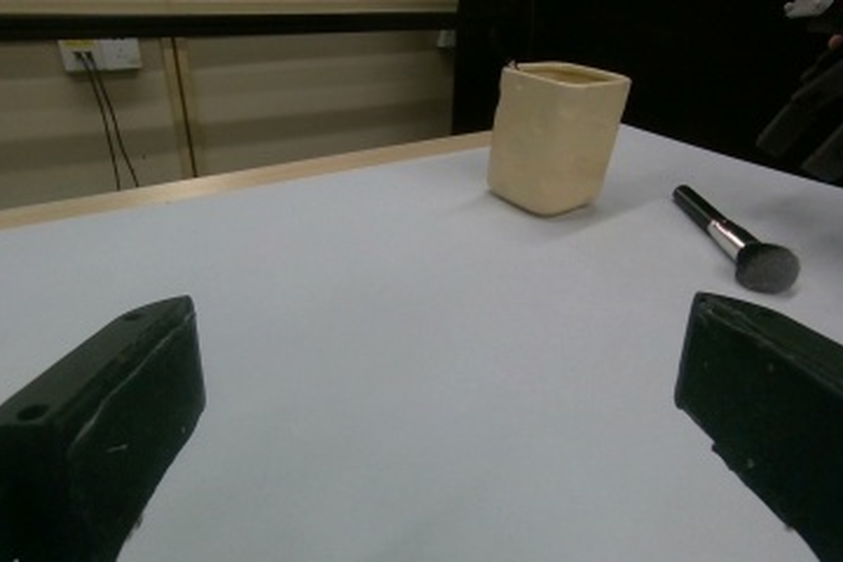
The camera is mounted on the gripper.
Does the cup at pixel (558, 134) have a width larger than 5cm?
Yes.
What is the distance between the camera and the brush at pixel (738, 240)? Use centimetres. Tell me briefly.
The range from the camera to the brush at pixel (738, 240) is 37.5cm.
